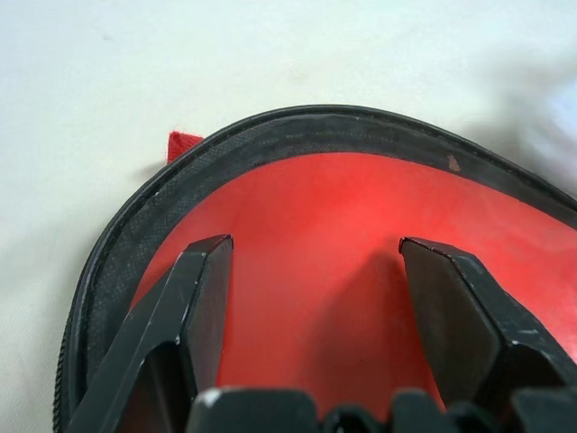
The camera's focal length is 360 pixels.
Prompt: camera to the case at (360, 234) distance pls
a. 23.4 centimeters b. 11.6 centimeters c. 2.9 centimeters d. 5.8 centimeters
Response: b

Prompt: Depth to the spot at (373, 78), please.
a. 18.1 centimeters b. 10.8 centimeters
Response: a

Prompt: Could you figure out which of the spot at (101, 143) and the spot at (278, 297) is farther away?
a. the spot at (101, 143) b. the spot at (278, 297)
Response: a

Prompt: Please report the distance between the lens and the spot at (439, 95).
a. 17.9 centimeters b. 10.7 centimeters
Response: a

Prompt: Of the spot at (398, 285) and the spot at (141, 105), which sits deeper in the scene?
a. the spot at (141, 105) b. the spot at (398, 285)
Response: a

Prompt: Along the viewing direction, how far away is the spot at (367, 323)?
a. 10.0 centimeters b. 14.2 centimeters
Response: a

